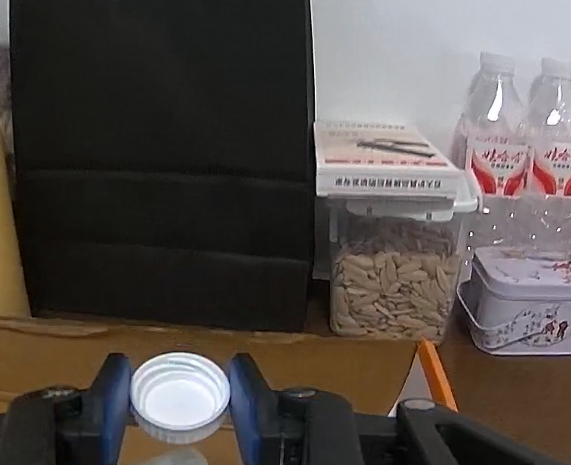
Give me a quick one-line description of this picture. A gripper holds a white cap over an open cardboard box, with a tall black panel-like object, a tub of seeds, clear bottles and a decorated tin behind it.
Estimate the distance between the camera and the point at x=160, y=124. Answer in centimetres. 41.1 cm.
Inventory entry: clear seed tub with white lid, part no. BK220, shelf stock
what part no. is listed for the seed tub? The seed tub is listed as part no. BK220.
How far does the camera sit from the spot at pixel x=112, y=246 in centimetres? 44.3 cm.
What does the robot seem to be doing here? It seems to be moving a white cap it has gripped, maybe into or out of the cardboard box.
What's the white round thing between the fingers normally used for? It looks like a screw cap, used to close a bottle or jar.
